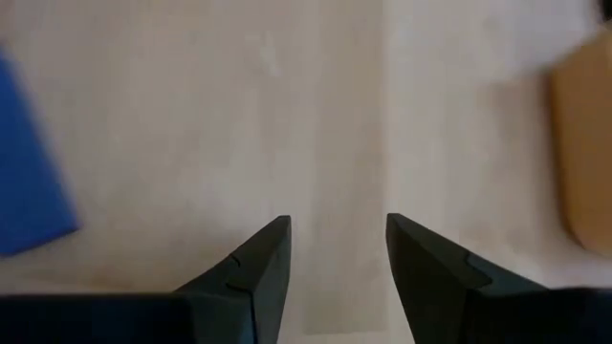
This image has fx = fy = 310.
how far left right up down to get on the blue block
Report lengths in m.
left: 0.107 m, up: 0.003 m
